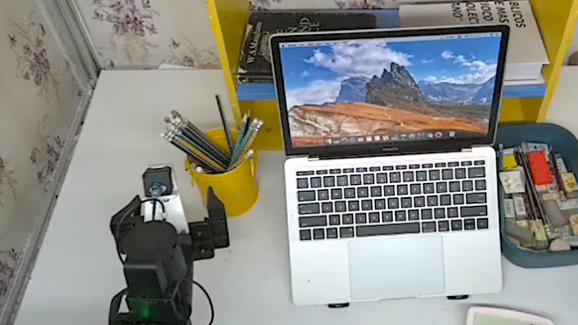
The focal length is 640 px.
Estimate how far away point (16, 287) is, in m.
0.992
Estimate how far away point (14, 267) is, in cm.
100.7
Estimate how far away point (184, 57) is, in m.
1.248
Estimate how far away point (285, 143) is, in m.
0.894
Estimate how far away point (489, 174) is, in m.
0.928
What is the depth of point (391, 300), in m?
0.924
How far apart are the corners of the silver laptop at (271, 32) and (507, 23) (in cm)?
29.5
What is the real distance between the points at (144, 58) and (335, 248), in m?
0.599
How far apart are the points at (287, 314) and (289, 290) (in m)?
0.036
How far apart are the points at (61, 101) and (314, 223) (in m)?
0.577
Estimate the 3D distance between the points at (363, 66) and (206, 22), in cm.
23.6
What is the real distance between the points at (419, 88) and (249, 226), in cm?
37.4
